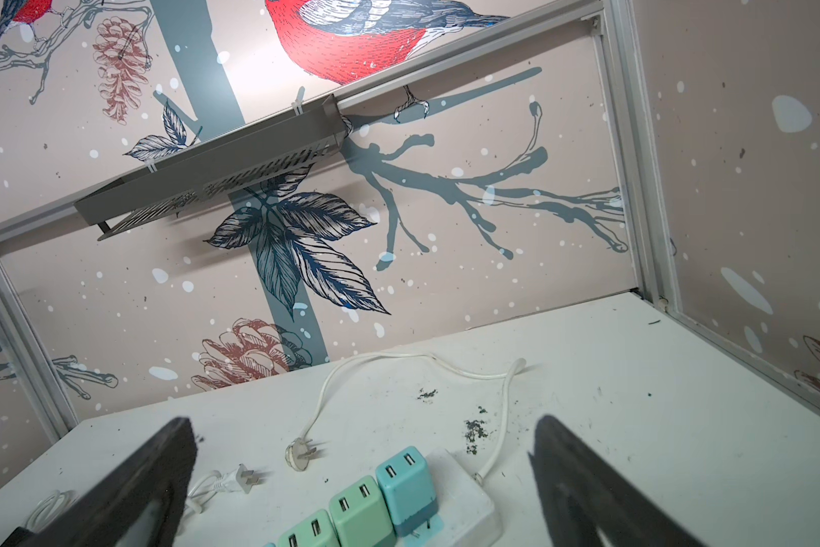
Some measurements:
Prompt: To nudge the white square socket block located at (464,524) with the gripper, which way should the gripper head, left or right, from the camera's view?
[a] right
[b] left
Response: [a]

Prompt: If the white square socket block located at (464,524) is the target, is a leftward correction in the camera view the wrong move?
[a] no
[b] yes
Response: [b]

